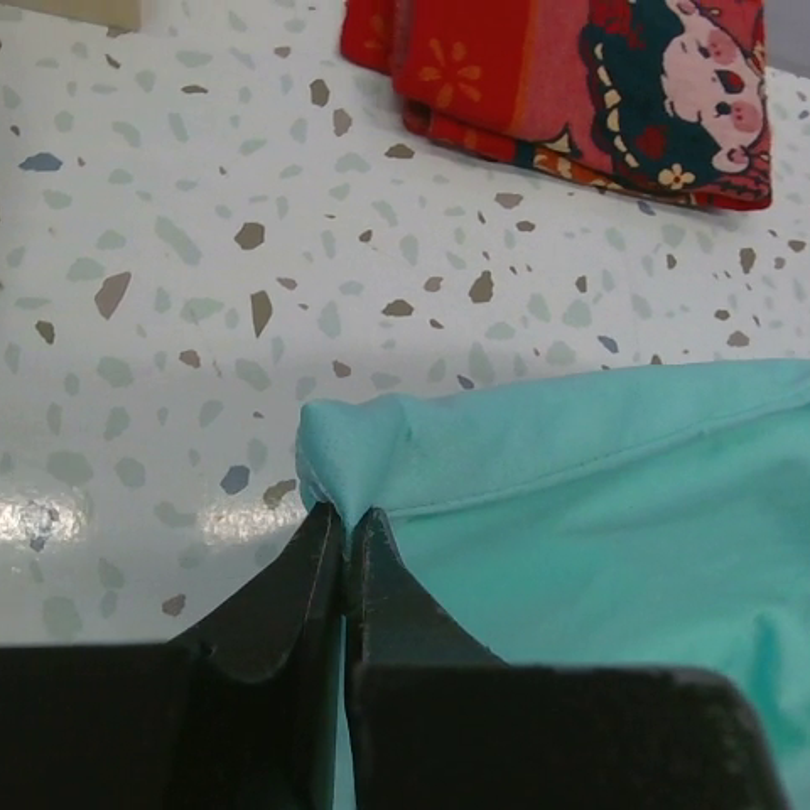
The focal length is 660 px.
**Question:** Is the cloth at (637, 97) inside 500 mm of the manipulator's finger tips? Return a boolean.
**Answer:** true

